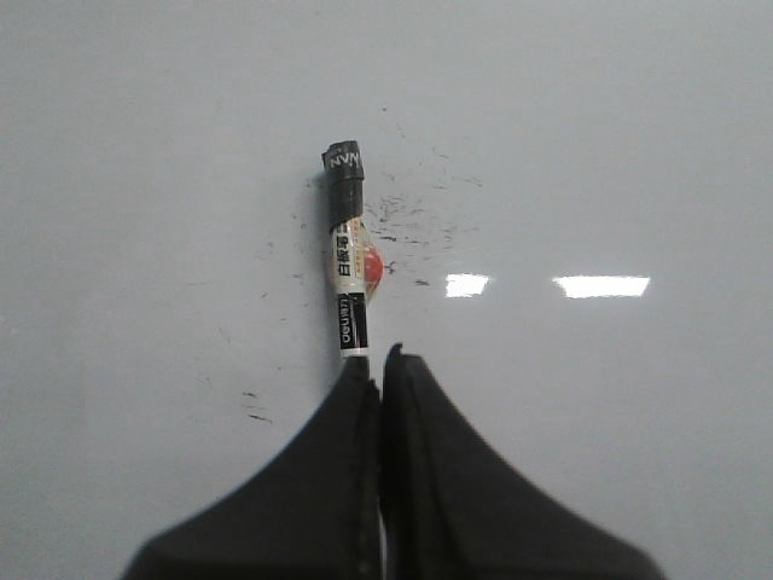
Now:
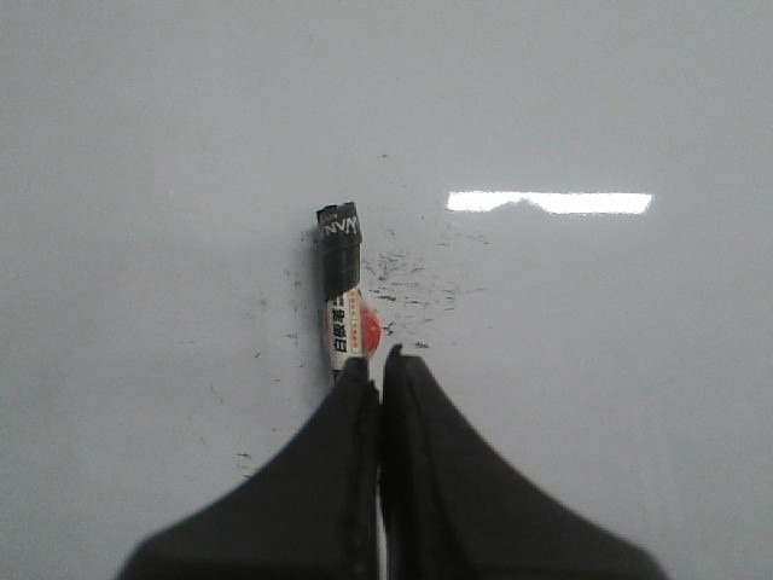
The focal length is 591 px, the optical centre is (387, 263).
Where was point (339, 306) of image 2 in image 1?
[343, 233]
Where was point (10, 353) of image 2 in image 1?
[26, 297]
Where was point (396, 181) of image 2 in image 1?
[396, 131]
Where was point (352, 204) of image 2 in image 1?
[354, 143]
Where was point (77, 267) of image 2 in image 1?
[97, 214]
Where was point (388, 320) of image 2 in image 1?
[389, 259]
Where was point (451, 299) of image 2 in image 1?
[449, 238]
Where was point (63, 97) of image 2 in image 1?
[95, 63]
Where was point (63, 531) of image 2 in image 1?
[63, 478]
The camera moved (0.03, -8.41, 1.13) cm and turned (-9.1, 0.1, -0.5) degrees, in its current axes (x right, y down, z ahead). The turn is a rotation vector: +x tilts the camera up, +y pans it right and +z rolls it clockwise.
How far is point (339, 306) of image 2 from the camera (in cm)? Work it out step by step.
Same point in image 1: (343, 233)
Lens distortion: small
Corrected for the turn = (343, 233) rotated by (9.1, -0.1, 0.5) degrees = (342, 137)
Shift in y = 137 - 306 = -169 px
Pixels from centre = 137 - 263 = -126 px
Depth = (focal length * move down - pixels from centre * move ahead) / shift = (591 * (-8.41) - (-126) * 1.13) / (-169) = (-4970.31 - (-142.38)) / (-169) = -4827.93 / (-169) = 28.6 cm
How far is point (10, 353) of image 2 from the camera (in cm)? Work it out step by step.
Same point in image 1: (26, 297)
Lens distortion: small
Corrected for the turn = (26, 297) rotated by (9.1, -0.1, 0.5) degrees = (23, 200)
Shift in y = 200 - 353 = -153 px
Pixels from centre = 200 - 263 = -63 px
Depth = (focal length * move down - pixels from centre * move ahead) / shift = (591 * (-8.41) - (-63) * 1.13) / (-153) = (-4970.31 - (-71.19)) / (-153) = -4899.12 / (-153) = 32.0 cm
